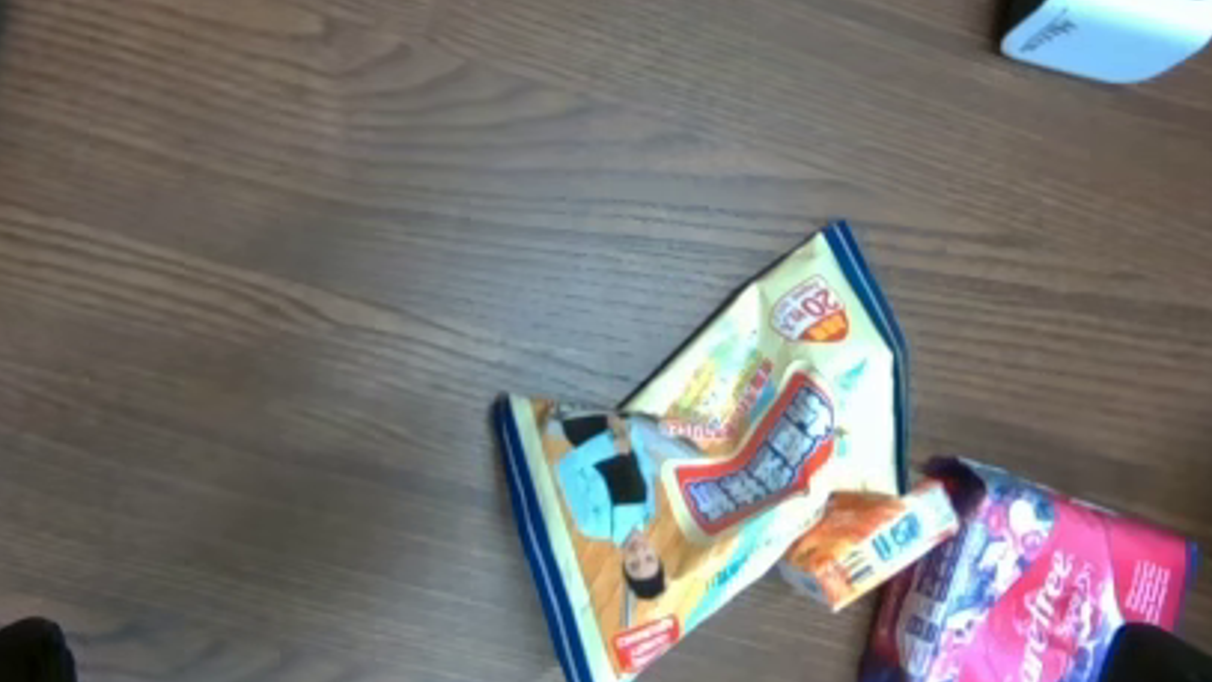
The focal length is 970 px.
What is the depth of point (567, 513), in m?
0.41
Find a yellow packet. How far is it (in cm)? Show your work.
Pixel: (668, 486)
Edge pixels: (531, 565), (906, 365)
Span in the image = sqrt((906 - 531)^2 + (565 - 365)^2) = 425 px
Physical span: about 19.9 cm
Distance from the camera = focal length * physical span / span in the image = 970 * 19.9 / 425 = 45.4 cm
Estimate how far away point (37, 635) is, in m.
0.09
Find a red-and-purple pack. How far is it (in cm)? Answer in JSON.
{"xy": [1013, 606], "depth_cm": 43.7}
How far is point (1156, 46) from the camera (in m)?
0.47
